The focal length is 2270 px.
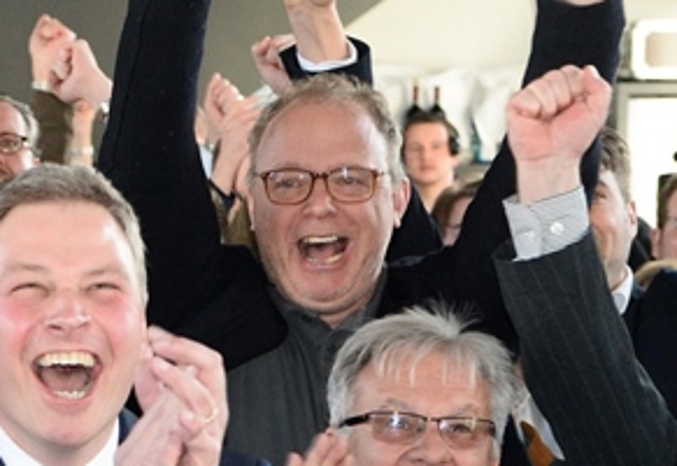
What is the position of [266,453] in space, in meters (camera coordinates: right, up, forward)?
(-0.10, -0.32, 3.26)

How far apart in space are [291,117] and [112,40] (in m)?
8.43

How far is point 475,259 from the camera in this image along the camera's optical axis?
3380 millimetres

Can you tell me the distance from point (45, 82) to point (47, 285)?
4.09 metres

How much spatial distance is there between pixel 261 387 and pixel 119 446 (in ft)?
3.37

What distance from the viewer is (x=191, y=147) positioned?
3262mm

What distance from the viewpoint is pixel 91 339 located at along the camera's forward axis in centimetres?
238

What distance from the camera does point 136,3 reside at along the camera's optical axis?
3.23 meters

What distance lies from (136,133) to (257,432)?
464 mm

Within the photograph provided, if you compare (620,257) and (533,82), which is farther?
(620,257)

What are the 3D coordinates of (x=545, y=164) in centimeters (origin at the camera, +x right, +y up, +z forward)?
(28, 9, 305)

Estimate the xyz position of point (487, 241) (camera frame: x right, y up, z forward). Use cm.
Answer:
(22, -1, 334)

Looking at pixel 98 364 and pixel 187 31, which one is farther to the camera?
pixel 187 31

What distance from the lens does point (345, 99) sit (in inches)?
137

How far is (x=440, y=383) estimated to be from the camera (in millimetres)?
3077

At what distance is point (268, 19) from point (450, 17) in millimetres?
1025

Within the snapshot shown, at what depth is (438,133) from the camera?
321 inches

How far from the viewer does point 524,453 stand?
10.9 feet

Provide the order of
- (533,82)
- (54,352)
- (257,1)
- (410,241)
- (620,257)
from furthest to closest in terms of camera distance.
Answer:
(257,1)
(620,257)
(410,241)
(533,82)
(54,352)

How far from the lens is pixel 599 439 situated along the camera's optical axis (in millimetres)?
3004

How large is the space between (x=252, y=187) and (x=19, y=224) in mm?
1072

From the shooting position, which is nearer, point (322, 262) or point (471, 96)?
point (322, 262)

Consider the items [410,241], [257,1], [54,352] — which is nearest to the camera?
[54,352]
